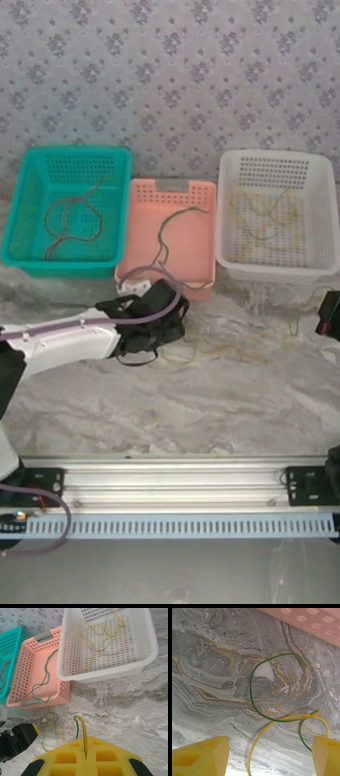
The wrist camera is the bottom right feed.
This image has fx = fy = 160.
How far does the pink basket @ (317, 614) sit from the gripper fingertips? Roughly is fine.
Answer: 9 cm
